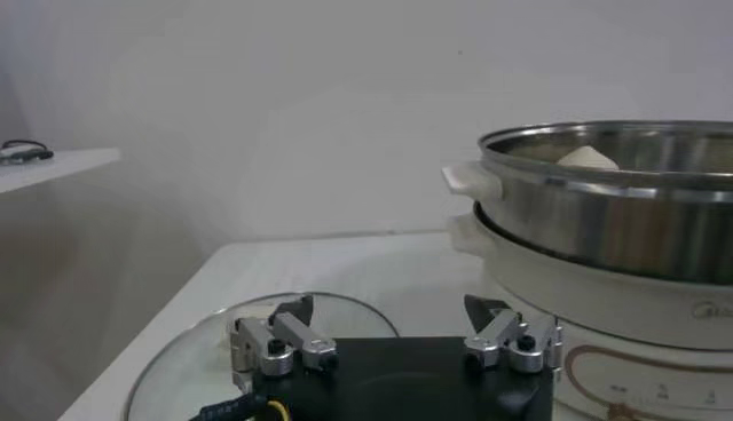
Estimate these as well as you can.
Q: The surface at [682, 307] vs the surface at [222, 127], which is nearer the lens?
A: The surface at [682, 307], it seems.
Q: Which is nearer to the camera, would you say: the surface at [23, 336] or the surface at [364, 249]?
A: The surface at [364, 249] is nearer.
Q: Given the surface at [708, 284] and the surface at [16, 243], return the one closer to the camera.
A: I'd say the surface at [708, 284].
Q: Let me know the depth of the surface at [104, 324]. No need to be exact.
A: That's 82 cm.
Q: Between the surface at [682, 307] and the surface at [16, 243], how far is it? No need to be exact.
A: approx 105 cm
